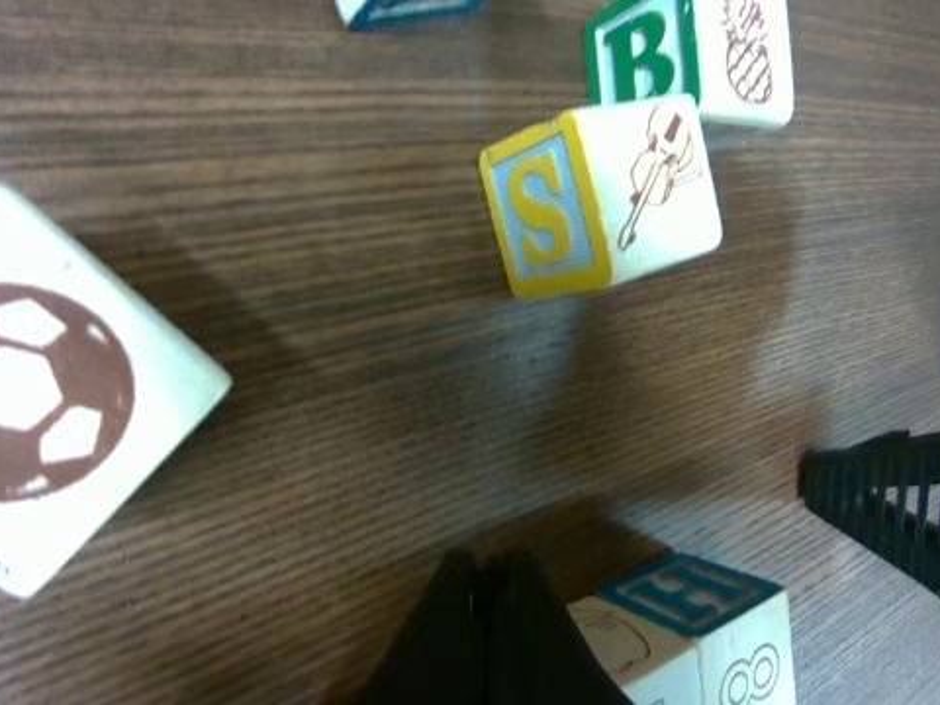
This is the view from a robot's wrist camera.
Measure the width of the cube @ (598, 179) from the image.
Just about 3 cm.
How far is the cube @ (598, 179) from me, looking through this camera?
I'd say 10 cm.
